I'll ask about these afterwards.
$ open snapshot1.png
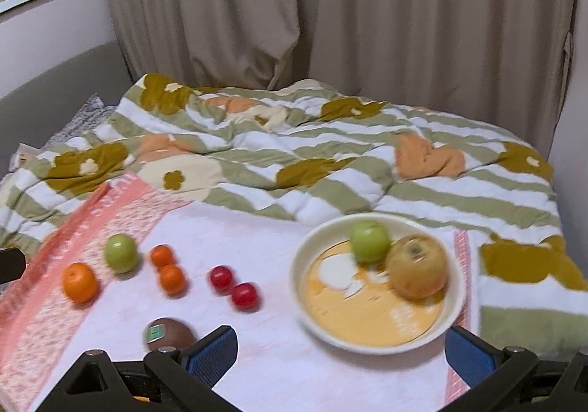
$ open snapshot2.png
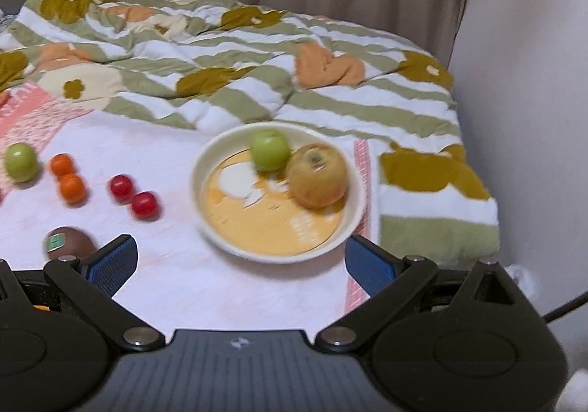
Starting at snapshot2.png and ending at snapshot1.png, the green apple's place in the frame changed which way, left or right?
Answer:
right
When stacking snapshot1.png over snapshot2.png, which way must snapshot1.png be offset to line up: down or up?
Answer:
up
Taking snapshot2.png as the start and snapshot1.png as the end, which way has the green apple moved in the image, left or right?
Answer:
right
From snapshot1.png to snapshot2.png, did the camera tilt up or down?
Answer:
down
